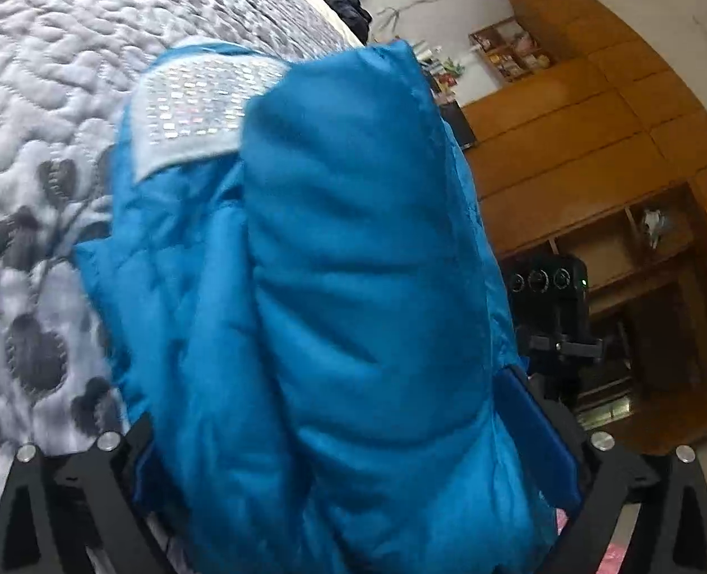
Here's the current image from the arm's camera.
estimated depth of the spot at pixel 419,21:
2.46 metres.
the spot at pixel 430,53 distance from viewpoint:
2.59 metres.
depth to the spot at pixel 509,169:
1.84 metres.
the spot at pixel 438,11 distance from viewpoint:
2.36 metres.
